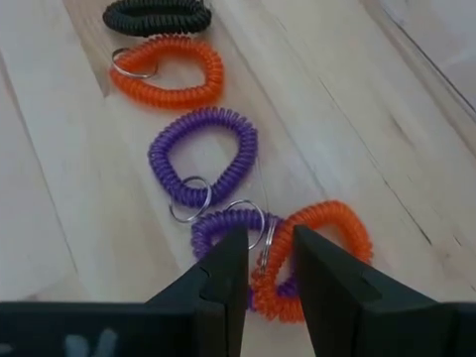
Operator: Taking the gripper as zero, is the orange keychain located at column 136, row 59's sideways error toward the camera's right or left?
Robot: Left
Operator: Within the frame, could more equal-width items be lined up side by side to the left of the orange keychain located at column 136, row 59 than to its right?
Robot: No
